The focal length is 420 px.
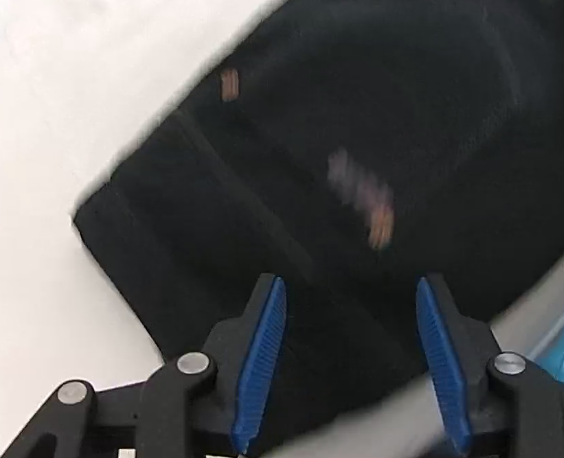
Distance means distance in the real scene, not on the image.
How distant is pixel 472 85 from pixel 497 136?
27 millimetres

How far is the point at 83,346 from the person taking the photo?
9.32 inches

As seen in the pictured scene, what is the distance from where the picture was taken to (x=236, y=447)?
0.244 ft

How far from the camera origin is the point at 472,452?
2.67 inches

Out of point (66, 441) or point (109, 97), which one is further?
point (109, 97)

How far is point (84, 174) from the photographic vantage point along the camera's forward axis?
0.888ft

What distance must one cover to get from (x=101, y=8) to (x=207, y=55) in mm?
170

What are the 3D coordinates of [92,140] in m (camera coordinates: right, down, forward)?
(-0.137, -0.058, 0.277)

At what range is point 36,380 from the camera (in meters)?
0.241

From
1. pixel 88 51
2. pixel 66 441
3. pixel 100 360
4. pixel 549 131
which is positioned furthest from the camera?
pixel 88 51

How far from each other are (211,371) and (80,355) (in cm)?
19.4

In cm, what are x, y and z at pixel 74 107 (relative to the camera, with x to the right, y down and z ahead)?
(-16.7, -8.8, 29.6)

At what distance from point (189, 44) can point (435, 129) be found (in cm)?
18.8

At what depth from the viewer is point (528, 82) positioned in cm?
15.9

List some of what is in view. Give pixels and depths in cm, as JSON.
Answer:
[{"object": "black denim pants", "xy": [418, 139], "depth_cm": 18.1}]

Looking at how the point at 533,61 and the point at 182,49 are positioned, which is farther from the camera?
the point at 182,49

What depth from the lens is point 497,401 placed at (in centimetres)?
7.1

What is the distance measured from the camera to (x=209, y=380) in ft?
0.276
